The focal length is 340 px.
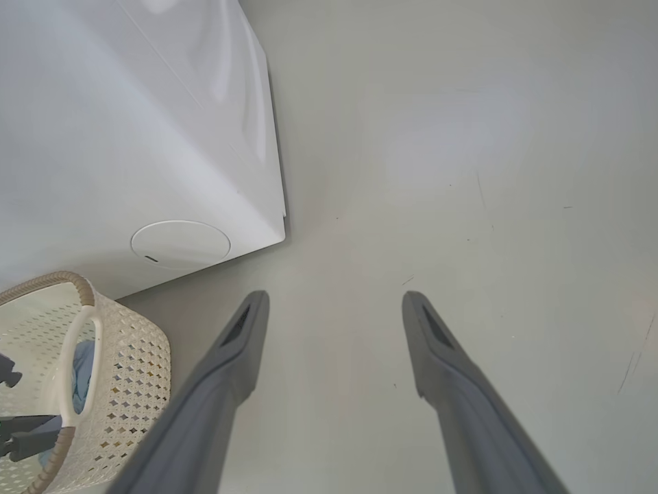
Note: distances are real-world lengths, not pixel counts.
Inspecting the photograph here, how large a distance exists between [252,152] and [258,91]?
151 millimetres

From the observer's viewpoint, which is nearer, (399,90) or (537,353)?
(537,353)

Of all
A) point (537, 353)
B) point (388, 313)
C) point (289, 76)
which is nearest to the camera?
point (537, 353)

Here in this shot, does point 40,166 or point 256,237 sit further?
point 256,237

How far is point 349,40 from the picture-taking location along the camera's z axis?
56.3 centimetres

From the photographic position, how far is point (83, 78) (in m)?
0.205

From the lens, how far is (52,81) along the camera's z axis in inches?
7.95

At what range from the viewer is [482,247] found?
1.150 ft

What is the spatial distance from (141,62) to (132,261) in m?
0.260

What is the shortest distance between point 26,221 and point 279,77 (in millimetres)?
443

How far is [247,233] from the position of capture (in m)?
0.399

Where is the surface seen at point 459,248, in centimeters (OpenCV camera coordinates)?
(13.9, 0.2, 35.9)

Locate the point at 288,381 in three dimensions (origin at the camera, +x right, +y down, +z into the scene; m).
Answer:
(-0.044, 0.148, 0.366)

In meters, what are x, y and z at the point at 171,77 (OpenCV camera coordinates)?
(-0.123, -0.132, 0.256)

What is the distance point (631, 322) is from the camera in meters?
0.279

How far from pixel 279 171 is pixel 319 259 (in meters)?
0.139

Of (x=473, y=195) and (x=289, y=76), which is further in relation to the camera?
(x=289, y=76)

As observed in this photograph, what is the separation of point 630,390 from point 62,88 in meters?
0.471

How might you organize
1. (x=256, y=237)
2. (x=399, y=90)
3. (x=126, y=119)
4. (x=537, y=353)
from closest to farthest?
(x=126, y=119), (x=537, y=353), (x=256, y=237), (x=399, y=90)

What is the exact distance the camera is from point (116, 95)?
8.69 inches

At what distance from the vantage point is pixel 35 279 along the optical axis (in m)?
0.366

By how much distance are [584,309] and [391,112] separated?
1.076 ft

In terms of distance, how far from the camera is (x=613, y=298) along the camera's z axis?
0.290m
